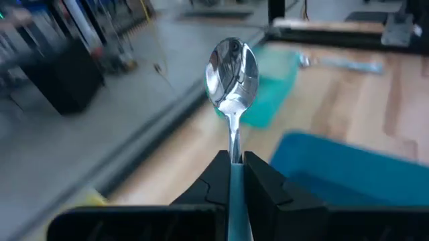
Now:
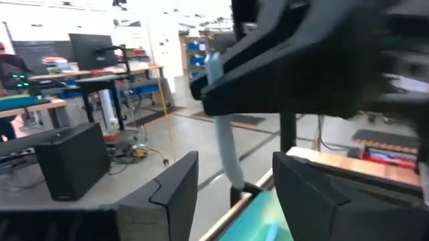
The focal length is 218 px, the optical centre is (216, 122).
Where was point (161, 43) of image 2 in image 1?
out of view
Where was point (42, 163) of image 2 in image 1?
[38, 84]
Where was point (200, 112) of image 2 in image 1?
[183, 14]
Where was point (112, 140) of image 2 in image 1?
[97, 54]
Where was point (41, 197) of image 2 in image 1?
[47, 113]
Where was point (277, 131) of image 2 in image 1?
[266, 21]
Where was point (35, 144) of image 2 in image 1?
[21, 64]
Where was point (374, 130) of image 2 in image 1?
[367, 12]
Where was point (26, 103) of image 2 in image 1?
out of view
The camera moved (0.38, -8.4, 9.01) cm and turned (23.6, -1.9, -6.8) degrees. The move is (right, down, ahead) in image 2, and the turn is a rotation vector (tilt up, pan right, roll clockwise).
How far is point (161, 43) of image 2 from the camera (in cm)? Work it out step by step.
In image 1: out of view, so can't triangulate
Depth by eye ≈ 543.0 cm
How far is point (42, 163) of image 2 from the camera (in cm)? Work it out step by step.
In image 1: (38, 84)
Lens distortion: small
Without the rotation = (38, 84) rotated by (-23.6, 1.9, 6.8) degrees = (51, 155)
Shift in x = 51 - 42 = 9 px, too small to triangulate
Depth by eye ≈ 183.0 cm
